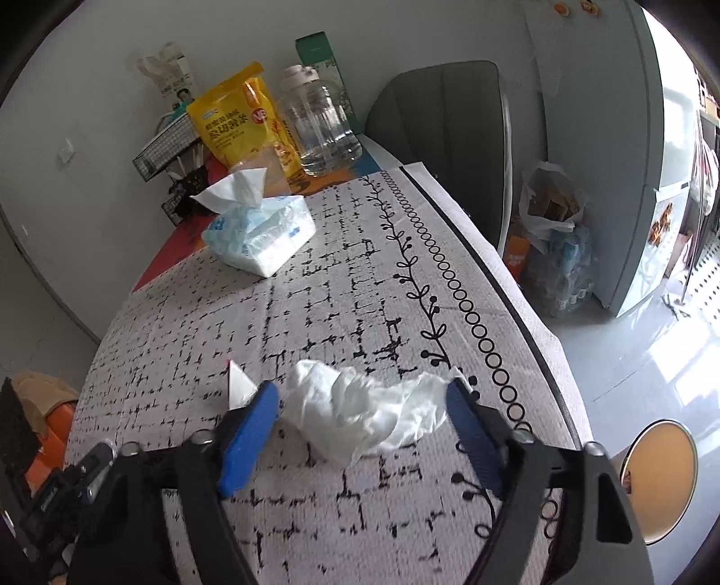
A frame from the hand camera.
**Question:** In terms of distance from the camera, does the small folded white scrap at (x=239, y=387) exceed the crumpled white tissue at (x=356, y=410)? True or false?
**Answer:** true

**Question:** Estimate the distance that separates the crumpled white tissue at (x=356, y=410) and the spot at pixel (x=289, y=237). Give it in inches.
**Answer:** 8.9

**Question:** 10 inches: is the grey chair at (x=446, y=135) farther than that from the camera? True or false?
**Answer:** true

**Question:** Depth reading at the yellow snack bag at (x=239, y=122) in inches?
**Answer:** 17.8

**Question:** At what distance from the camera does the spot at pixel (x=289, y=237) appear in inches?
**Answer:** 11.4

